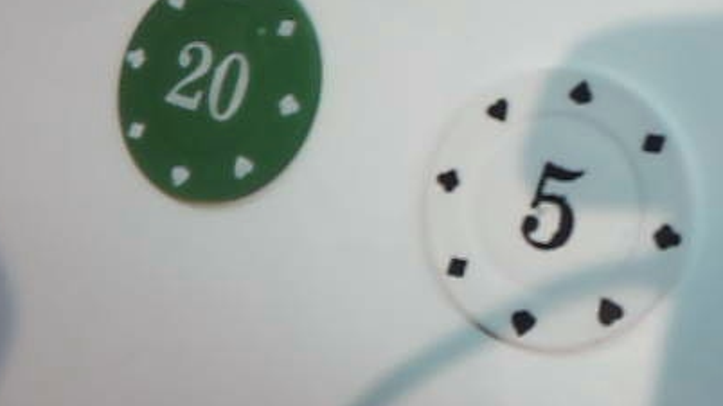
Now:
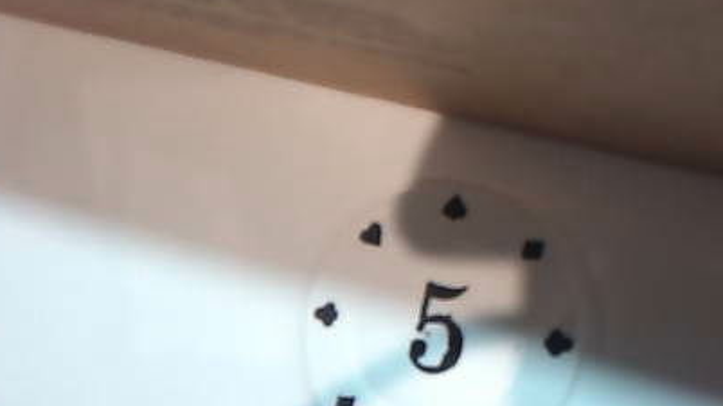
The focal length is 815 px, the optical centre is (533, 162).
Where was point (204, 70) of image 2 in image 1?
out of view
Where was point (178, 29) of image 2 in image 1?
out of view
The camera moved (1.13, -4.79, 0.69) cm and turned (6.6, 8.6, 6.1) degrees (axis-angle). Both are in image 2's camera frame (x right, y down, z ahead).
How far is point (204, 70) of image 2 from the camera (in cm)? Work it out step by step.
Match in image 1: out of view, so can't triangulate
Estimated depth ~ 12.4 cm
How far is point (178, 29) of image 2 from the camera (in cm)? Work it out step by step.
Match in image 1: out of view, so can't triangulate
Estimated depth ~ 10.8 cm
